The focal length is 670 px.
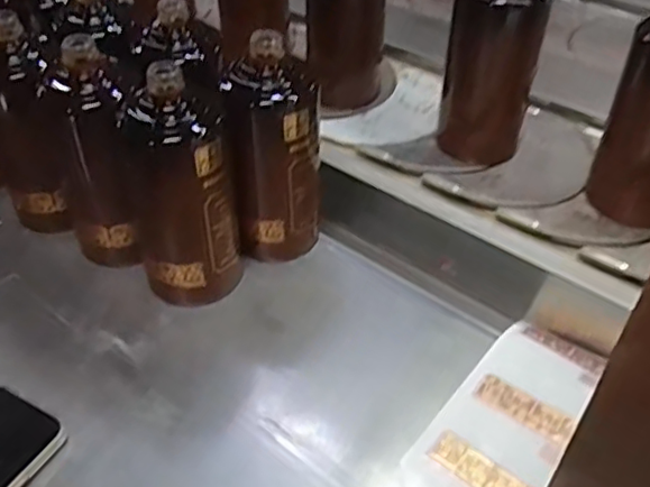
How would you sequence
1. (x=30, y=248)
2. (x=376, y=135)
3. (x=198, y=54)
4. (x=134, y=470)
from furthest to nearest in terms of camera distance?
1. (x=376, y=135)
2. (x=30, y=248)
3. (x=198, y=54)
4. (x=134, y=470)

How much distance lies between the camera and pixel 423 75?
29.92 inches

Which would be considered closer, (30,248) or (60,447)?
(60,447)

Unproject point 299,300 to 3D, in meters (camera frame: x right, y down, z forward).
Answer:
(-0.022, 0.047, 0.553)

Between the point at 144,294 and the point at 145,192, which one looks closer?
the point at 145,192

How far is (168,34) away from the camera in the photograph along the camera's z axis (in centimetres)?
53.3

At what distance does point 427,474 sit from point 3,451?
0.883 ft

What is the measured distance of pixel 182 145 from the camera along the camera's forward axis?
461 millimetres

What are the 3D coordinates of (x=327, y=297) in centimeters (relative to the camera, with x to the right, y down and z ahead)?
(0.2, 4.5, 55.4)

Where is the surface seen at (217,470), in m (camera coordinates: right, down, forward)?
(-0.070, 0.148, 0.440)

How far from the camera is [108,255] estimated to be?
22.46 inches

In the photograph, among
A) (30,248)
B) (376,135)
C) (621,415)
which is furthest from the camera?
(376,135)

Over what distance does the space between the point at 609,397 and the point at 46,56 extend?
477 millimetres

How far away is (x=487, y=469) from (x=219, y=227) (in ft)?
0.824

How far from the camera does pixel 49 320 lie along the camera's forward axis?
1.734 ft

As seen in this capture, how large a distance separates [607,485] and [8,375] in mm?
401

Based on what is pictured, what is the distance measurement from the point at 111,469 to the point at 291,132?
0.264 metres

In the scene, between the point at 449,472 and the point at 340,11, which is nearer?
the point at 449,472

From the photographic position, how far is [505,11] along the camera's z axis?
558mm

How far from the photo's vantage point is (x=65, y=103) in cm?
49.3

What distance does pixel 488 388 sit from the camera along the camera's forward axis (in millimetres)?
491

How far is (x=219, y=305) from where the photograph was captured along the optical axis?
21.49 inches

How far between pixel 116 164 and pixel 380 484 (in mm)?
298
